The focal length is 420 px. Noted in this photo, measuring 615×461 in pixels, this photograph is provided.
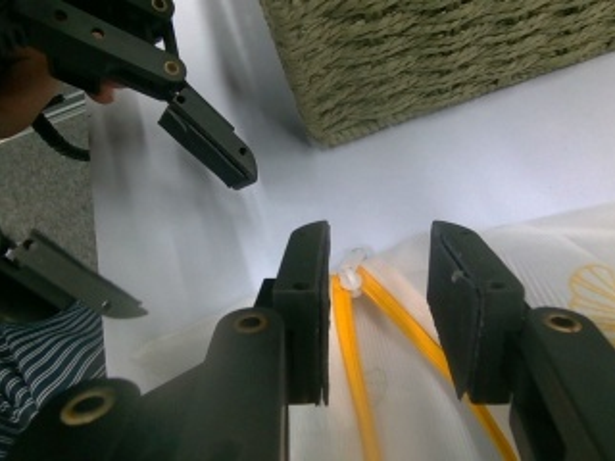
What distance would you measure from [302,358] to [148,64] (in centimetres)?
11.9

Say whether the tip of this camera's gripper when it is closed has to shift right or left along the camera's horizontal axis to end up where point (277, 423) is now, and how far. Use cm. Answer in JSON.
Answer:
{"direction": "left", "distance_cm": 2.2}

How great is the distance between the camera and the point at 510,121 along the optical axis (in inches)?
7.11

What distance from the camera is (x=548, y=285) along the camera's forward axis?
14.9cm

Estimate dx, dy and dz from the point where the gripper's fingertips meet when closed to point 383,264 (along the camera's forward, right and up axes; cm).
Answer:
(5.5, 1.2, -0.7)

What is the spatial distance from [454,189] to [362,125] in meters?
0.05

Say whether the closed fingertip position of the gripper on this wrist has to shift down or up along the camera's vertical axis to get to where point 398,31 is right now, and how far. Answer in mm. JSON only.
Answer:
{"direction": "up", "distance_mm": 77}

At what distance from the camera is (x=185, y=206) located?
197 millimetres

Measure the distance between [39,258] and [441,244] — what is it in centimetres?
11.0

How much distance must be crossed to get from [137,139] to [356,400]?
165 mm

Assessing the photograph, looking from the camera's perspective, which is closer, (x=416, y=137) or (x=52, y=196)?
(x=416, y=137)

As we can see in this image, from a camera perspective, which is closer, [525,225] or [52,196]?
[525,225]

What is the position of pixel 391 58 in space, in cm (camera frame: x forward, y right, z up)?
(15.6, 3.2, 6.5)

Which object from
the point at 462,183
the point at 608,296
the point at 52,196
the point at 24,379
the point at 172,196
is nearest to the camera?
the point at 608,296

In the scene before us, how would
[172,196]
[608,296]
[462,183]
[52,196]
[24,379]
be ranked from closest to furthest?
[608,296] → [462,183] → [172,196] → [24,379] → [52,196]

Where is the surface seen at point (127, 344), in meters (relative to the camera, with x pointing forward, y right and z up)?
(0.174, -0.072, -0.046)

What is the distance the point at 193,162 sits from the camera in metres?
0.21

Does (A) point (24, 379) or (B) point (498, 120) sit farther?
(A) point (24, 379)

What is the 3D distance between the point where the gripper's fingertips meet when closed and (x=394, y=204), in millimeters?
70

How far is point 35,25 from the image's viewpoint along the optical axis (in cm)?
13.3

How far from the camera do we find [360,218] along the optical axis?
0.18 metres

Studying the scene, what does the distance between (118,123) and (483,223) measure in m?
0.19

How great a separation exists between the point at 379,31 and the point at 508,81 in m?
0.08

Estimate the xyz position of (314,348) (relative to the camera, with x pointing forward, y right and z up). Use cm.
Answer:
(7.4, 0.1, -2.1)

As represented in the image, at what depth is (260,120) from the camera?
8.18 inches

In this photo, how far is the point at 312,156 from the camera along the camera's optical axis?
19.4cm

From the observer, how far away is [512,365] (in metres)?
0.07
